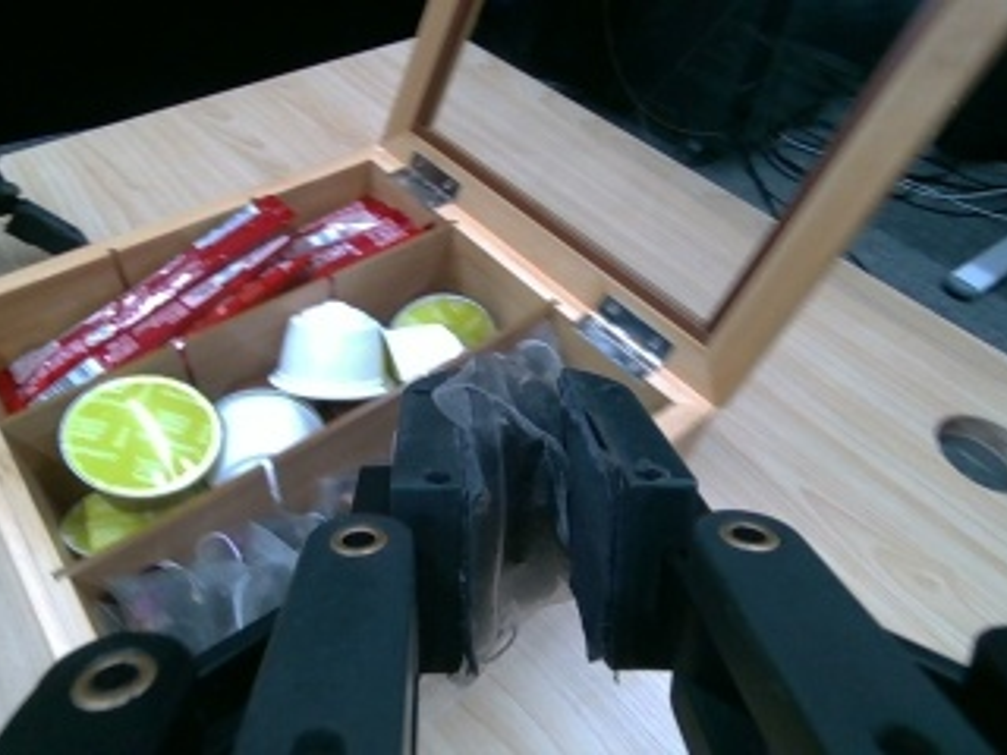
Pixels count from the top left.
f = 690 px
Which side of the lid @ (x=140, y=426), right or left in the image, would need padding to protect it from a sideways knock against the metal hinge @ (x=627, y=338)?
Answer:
Right.
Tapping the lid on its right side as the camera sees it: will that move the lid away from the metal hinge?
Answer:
Yes.
